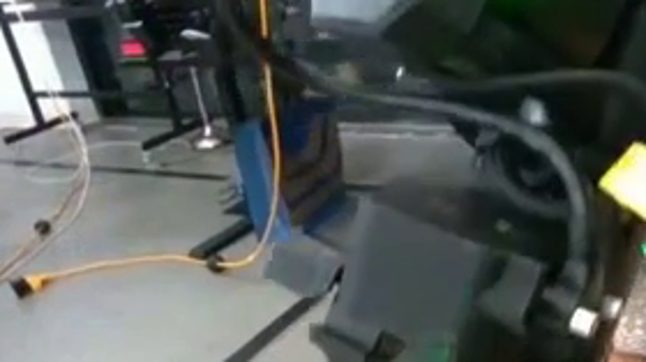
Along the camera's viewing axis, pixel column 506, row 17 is 7.4 inches out.
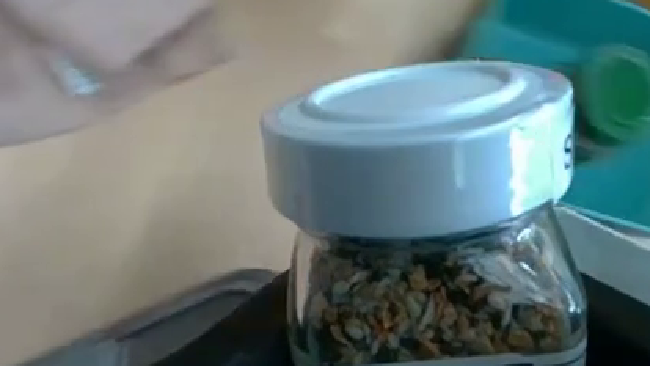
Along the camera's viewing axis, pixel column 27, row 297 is 9.9 inches out.
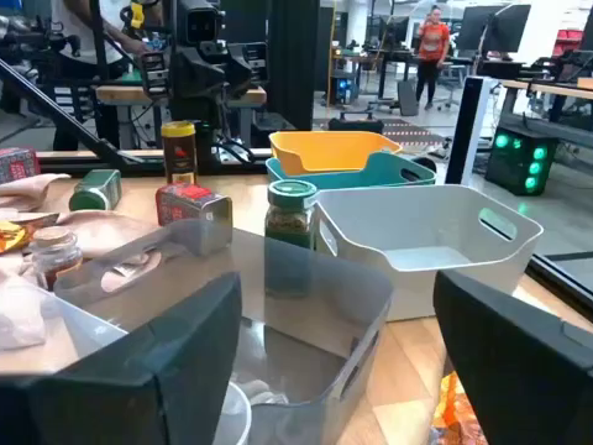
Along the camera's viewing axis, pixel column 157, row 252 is 13.4 inches out.
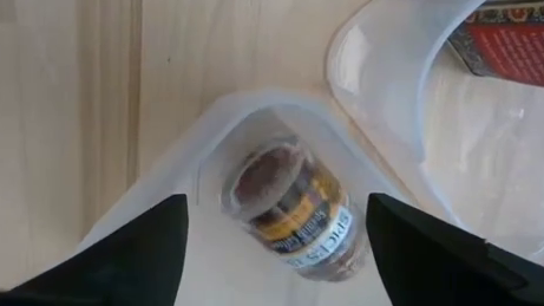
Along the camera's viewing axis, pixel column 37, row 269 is 6.7 inches out.
